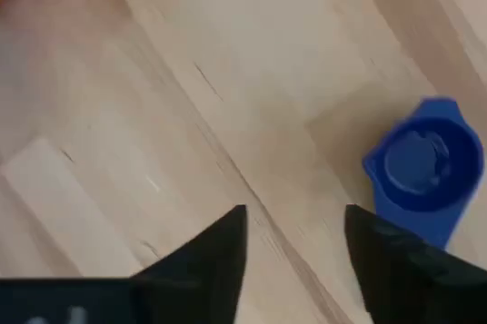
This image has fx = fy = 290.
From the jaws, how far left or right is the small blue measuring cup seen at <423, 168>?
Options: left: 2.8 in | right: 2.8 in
right: 2.8 in

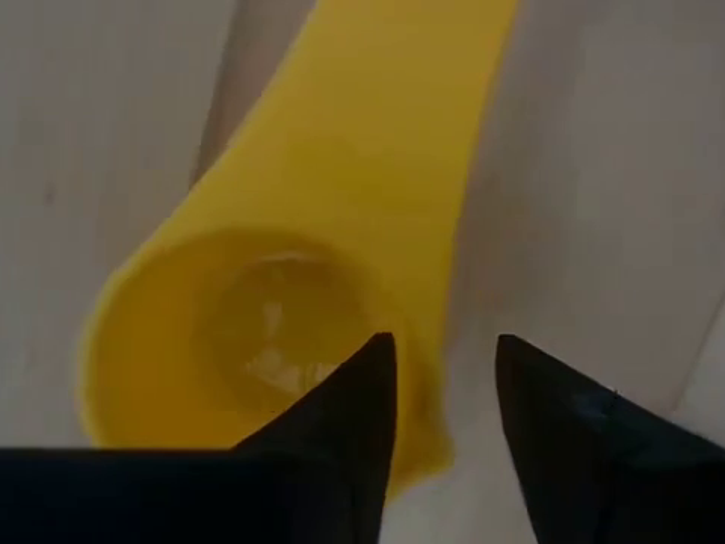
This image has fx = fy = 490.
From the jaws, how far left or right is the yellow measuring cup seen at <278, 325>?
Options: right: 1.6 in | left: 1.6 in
left: 1.6 in

